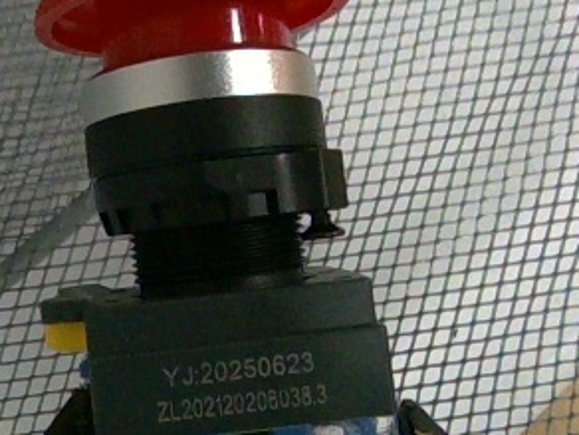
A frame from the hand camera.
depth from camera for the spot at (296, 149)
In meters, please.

The spot at (296, 149) has a depth from the camera of 0.089 m.

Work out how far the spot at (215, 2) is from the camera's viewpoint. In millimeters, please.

In camera coordinates, the spot at (215, 2) has a depth of 85 mm.

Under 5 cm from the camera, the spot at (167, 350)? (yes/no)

No

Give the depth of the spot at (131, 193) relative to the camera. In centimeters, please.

The spot at (131, 193) has a depth from the camera of 8.5 cm.

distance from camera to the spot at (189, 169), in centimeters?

From the lens, the spot at (189, 169) is about 8.3 cm away.

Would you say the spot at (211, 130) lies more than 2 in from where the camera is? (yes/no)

Yes

